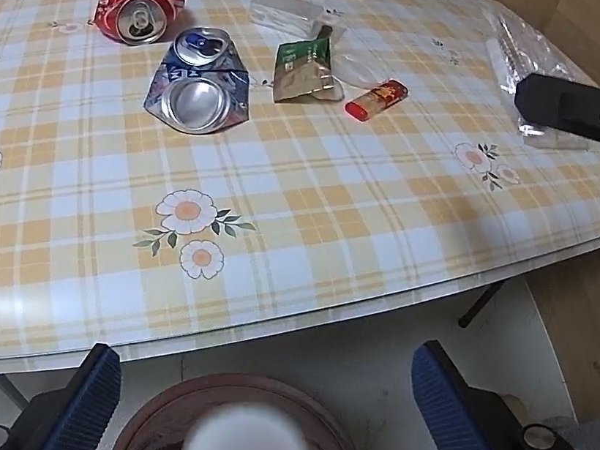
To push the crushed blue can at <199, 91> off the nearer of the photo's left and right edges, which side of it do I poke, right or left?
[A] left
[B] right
[B]
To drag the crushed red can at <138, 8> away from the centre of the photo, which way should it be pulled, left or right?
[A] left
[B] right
[A]
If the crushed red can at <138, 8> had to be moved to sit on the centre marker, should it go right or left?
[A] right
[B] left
[A]
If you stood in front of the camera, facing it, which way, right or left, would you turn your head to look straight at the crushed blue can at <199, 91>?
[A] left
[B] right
[B]
